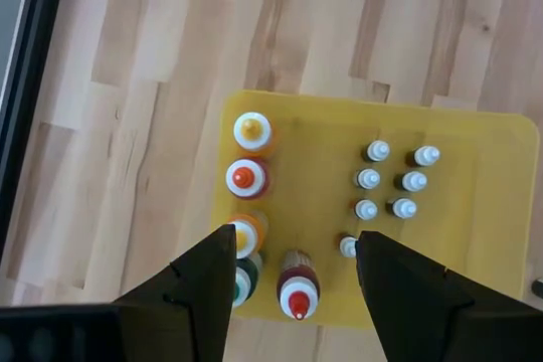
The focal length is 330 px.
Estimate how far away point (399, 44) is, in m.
0.325
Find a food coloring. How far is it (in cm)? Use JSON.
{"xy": [250, 182], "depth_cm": 23.3}
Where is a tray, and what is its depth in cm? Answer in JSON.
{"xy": [469, 261], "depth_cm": 32.0}
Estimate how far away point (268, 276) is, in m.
0.332
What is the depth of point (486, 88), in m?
0.319
